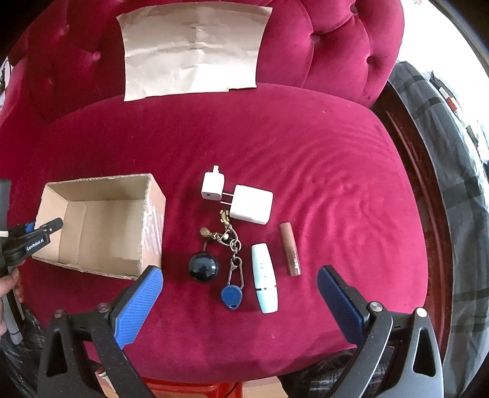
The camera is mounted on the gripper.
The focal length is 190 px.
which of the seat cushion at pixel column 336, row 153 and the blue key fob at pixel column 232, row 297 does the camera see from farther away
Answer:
the seat cushion
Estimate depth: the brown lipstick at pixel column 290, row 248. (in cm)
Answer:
23.9 cm
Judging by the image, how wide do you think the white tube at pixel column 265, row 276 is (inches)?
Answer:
1.0 in
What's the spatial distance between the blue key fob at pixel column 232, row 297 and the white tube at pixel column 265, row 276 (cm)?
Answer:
4.9 cm
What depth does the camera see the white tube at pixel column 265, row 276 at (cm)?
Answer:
21.5 cm
